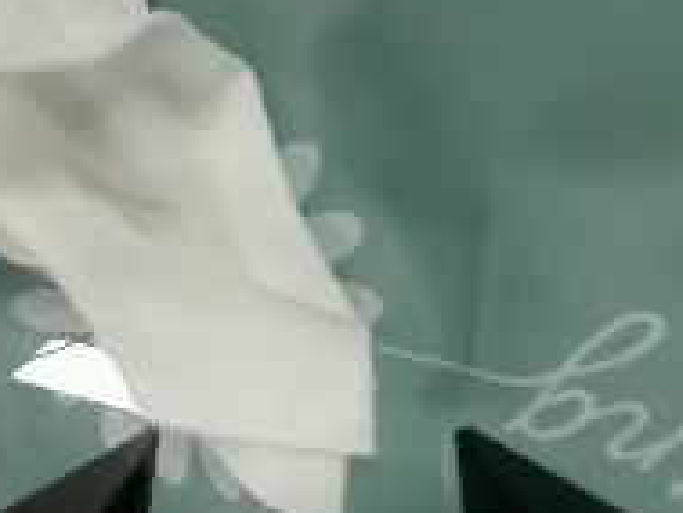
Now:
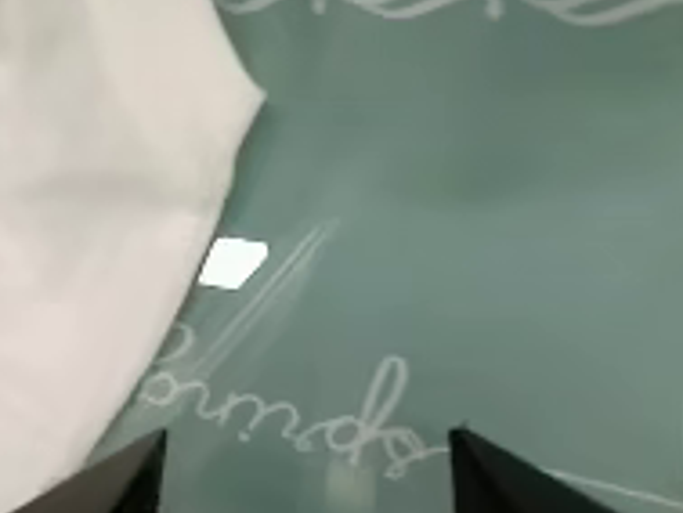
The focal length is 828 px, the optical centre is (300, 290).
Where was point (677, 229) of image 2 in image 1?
out of view
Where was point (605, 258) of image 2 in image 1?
out of view
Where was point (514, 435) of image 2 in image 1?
out of view
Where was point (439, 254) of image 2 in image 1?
out of view
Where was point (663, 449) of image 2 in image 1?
out of view
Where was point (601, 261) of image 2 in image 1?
out of view
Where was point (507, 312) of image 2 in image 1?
out of view
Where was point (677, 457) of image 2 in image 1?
out of view
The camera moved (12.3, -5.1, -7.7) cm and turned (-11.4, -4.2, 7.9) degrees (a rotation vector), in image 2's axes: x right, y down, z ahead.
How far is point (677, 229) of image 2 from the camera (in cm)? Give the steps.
Match in image 1: out of view, so can't triangulate
Estimated depth ≈ 17.2 cm
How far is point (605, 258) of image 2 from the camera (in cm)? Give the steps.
Match in image 1: out of view, so can't triangulate
Estimated depth ≈ 18.3 cm
